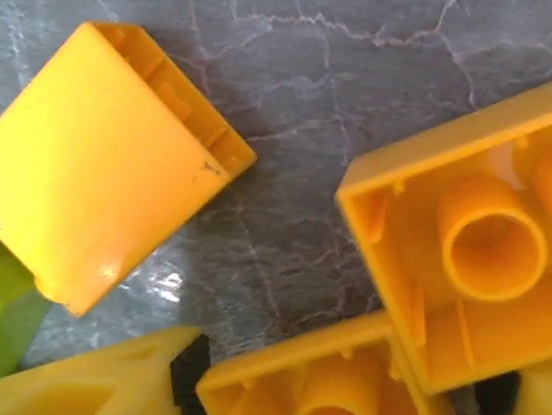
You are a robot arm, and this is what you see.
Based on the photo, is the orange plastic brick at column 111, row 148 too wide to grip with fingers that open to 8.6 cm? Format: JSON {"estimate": false}
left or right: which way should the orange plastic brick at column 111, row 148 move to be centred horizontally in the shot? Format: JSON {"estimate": "right"}
